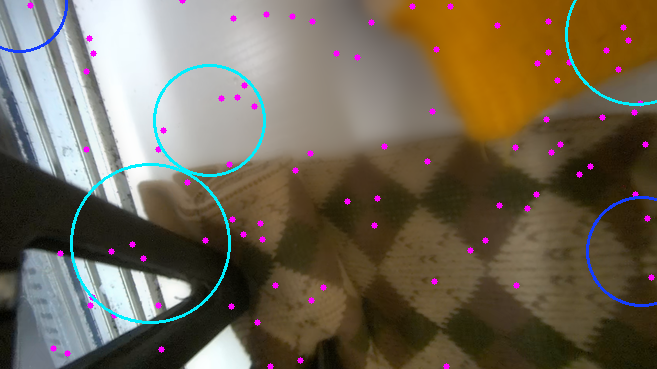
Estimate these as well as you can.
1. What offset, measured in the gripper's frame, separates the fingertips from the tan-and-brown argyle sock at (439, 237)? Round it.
right by 5 cm, then up by 4 cm, then forward by 1 cm
